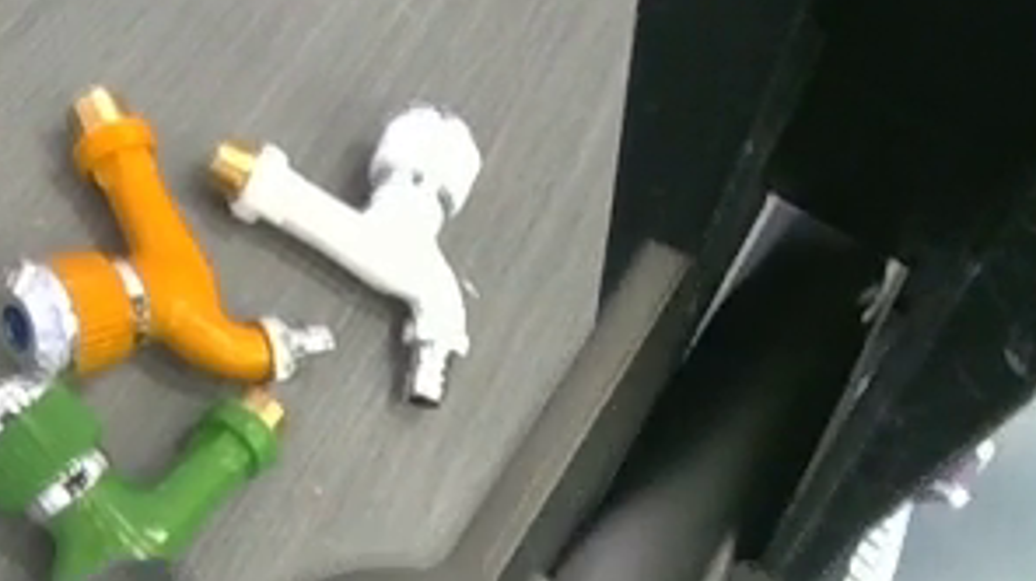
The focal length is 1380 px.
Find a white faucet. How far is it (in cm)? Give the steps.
Pixel: (369, 215)
Endpoints: (340, 265), (473, 140)
Size in the image = √((473 − 340)² + (265 − 140)²) = 183 px
Actual size ≈ 7.0 cm
Distance from the camera = focal length × actual size ÷ size in the image = 1380 × 7.0 ÷ 183 = 52.8 cm
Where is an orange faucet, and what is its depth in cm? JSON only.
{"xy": [152, 267], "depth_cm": 43.4}
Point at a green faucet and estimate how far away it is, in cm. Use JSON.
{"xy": [106, 488], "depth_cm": 39.8}
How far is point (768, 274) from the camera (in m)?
0.208
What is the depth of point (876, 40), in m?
0.162
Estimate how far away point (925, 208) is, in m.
0.175
